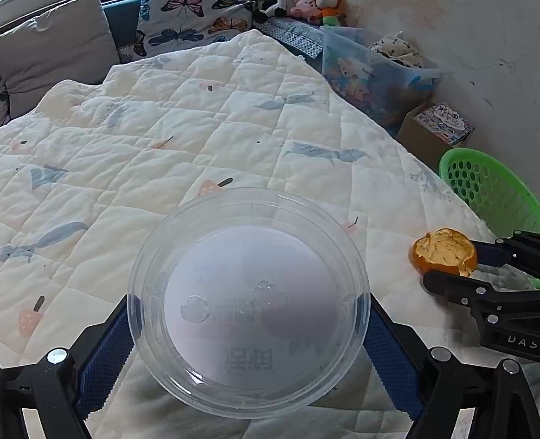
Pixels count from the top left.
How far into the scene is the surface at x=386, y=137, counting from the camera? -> about 0.318 m
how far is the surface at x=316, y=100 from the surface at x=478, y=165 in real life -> about 0.332 m
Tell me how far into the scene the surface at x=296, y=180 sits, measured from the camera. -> about 0.249 m
